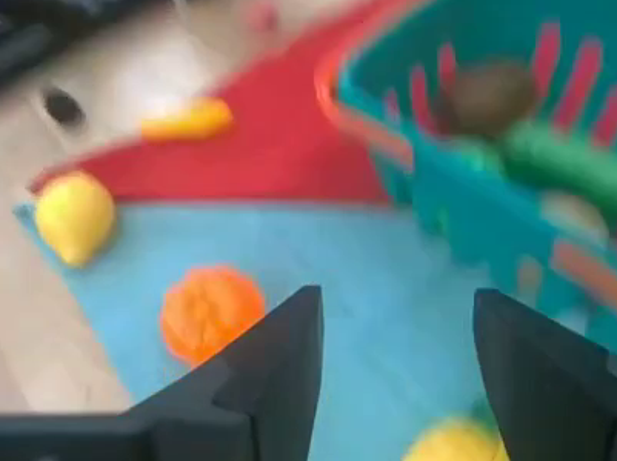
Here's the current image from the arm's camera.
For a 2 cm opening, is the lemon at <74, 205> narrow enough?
no

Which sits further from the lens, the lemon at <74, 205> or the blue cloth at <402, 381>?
the lemon

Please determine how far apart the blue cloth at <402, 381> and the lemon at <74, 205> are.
21.9 cm

